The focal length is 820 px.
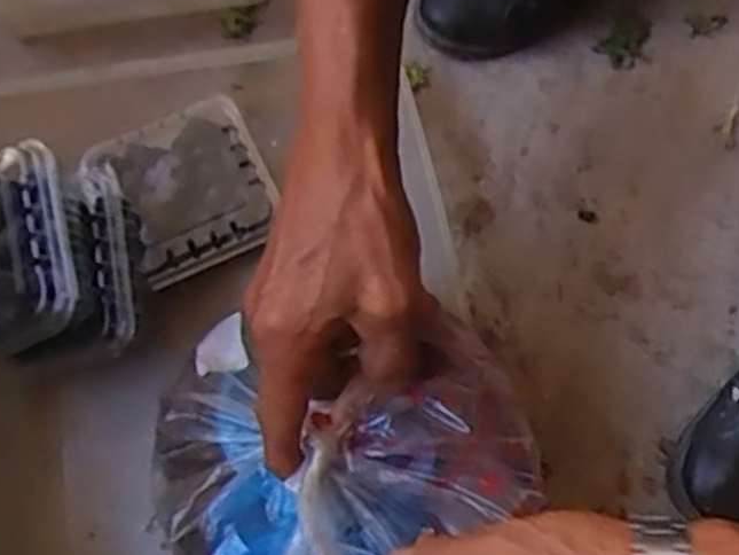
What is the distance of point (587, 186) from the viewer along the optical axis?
553 mm

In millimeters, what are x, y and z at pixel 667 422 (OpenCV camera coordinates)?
(182, 88, 495)

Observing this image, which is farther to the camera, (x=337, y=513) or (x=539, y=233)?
(x=539, y=233)

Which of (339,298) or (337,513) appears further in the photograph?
(337,513)

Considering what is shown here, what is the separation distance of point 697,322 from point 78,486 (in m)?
0.387

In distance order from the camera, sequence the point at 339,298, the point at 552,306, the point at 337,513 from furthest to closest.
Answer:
the point at 552,306, the point at 337,513, the point at 339,298

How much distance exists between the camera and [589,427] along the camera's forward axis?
493 mm

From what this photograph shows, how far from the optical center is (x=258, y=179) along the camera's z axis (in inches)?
20.07

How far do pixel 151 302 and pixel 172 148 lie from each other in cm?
9.6

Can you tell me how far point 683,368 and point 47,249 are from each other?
373mm

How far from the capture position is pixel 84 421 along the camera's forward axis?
488mm

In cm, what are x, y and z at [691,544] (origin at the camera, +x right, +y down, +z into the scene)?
(10.6, 8.8, 26.6)

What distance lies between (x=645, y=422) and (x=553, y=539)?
0.240 meters

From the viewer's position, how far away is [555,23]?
1.957 feet

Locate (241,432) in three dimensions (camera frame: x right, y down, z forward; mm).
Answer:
(-63, 76, 403)

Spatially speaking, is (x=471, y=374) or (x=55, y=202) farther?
(x=55, y=202)

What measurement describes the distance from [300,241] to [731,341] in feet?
1.040

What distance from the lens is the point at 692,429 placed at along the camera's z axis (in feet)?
1.554

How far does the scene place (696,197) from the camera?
0.550 metres

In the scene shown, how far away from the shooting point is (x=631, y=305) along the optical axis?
0.522 meters

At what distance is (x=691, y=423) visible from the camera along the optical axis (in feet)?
1.576

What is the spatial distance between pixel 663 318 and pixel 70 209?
14.15 inches

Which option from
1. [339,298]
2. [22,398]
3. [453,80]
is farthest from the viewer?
[453,80]
